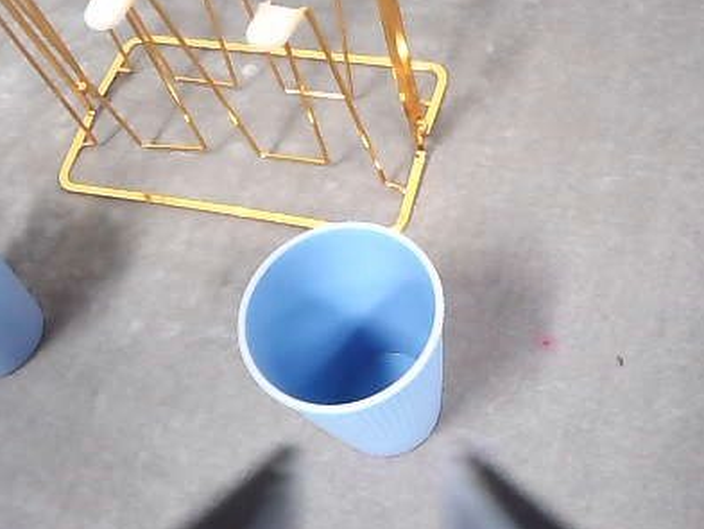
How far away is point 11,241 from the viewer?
51.0 cm

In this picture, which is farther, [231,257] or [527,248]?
[231,257]

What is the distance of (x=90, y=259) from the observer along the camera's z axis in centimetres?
49.2

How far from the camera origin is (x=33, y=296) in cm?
48.5

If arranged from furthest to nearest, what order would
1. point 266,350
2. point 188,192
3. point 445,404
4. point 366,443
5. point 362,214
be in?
point 188,192 > point 362,214 > point 445,404 > point 366,443 > point 266,350

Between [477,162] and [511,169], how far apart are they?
2.0cm

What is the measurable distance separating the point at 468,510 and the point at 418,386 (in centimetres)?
21.0

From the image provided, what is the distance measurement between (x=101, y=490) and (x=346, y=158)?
231 millimetres

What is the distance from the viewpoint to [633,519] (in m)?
0.36

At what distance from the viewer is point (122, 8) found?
37.7 centimetres

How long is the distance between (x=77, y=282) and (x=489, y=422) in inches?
10.09

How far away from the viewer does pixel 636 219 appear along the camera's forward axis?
43.0 cm

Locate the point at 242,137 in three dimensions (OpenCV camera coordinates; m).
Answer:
(-0.068, -0.079, 0.513)

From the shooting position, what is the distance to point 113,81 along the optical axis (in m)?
0.56

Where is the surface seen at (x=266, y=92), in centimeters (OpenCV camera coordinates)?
(-5.5, -11.0, 52.6)

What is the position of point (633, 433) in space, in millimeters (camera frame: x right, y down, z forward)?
(133, 80, 376)

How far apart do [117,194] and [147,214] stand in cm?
2.6

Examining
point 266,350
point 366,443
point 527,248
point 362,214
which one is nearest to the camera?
point 266,350

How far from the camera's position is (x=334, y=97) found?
1.681ft

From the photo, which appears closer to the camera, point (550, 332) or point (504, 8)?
point (550, 332)

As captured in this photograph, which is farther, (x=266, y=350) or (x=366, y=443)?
(x=366, y=443)

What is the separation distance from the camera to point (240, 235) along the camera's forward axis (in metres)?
0.48

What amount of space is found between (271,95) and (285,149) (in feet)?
0.15
